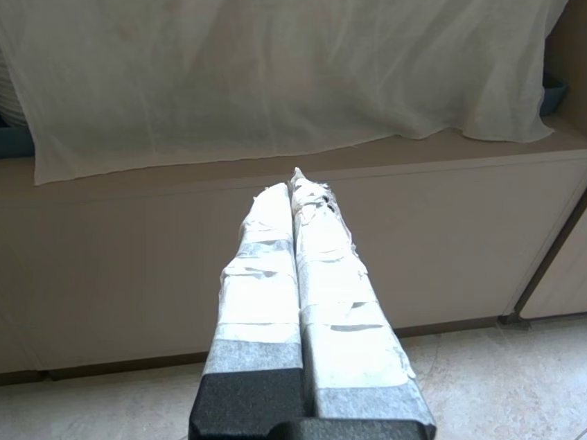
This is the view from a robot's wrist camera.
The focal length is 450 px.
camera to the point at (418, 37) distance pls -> 547 millimetres
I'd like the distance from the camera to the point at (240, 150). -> 550 millimetres
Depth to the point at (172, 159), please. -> 536 millimetres
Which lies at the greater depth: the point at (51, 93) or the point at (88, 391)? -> The point at (88, 391)
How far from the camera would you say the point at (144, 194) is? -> 509 millimetres
